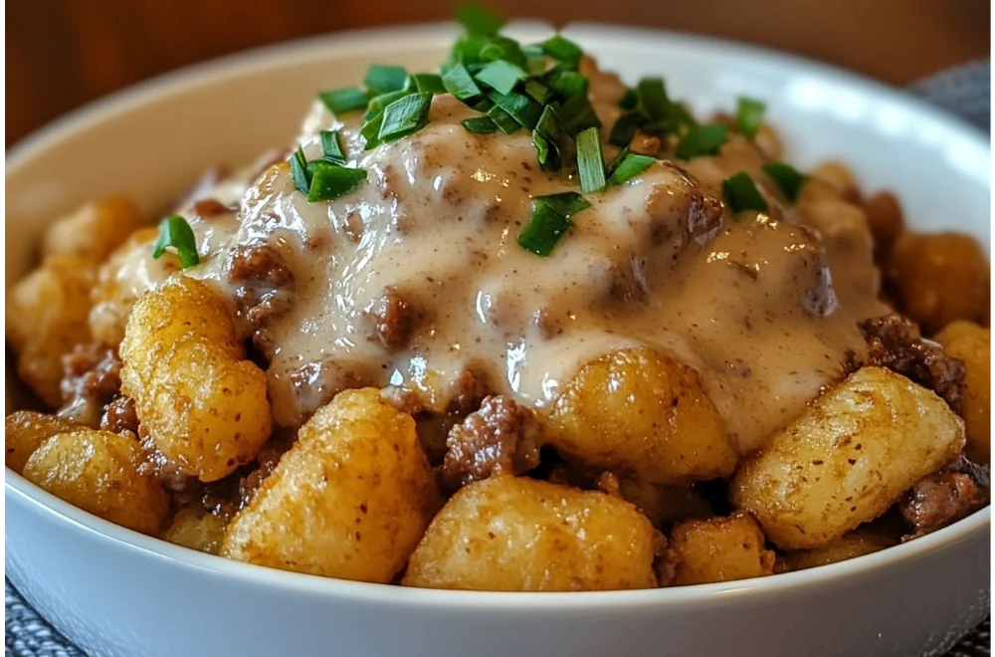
In this image, the depth of the crispy potato @ column 534, row 541 is roughly 21.8 centimetres.
The distance of the crispy potato @ column 534, row 541 from the green onion garnish @ column 550, row 221 is about 5.4 centimetres.
In camera coordinates, the point at column 597, row 315 has a depth of 24.0 centimetres.
The distance between the lens and the chopped green onion @ column 590, row 160 is 25.6 centimetres.
The z-distance from the camera to the green onion garnish @ column 550, row 221 is 24.5 centimetres.
